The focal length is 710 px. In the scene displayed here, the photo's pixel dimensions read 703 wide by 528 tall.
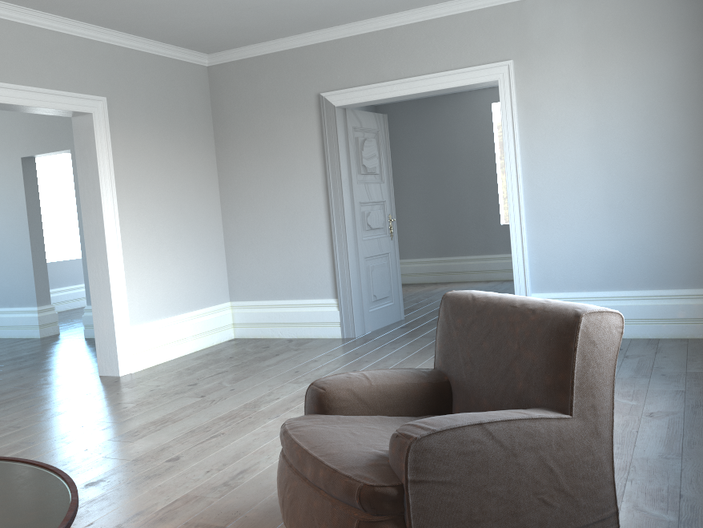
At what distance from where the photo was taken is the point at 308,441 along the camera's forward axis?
219 cm

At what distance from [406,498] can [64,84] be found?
14.8ft

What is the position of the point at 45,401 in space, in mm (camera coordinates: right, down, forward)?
(-2138, 960, 4971)

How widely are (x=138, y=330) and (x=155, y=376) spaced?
0.52 meters

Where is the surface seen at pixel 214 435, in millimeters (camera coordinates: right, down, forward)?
(-739, 921, 3843)

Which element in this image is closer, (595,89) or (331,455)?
(331,455)

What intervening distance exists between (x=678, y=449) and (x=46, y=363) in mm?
5390

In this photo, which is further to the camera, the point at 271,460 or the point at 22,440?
the point at 22,440

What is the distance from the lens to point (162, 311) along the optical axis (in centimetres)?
611

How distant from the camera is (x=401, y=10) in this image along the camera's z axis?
579cm

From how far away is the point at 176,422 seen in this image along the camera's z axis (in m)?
4.16

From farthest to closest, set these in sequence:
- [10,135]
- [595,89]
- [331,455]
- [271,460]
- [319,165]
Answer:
[10,135] → [319,165] → [595,89] → [271,460] → [331,455]

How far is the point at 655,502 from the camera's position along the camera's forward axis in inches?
101

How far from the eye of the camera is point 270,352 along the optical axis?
604cm

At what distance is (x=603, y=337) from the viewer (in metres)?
2.08

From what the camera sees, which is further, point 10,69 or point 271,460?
point 10,69

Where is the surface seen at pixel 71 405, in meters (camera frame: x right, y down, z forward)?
(-1.88, 0.95, 4.79)

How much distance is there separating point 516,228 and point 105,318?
3.34m

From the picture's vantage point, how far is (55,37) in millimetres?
5182

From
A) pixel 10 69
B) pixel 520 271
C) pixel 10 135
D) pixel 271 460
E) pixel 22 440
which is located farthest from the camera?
pixel 10 135

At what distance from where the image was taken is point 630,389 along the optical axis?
4.02 meters

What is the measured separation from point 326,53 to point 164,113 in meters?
1.53

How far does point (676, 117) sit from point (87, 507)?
14.9 ft
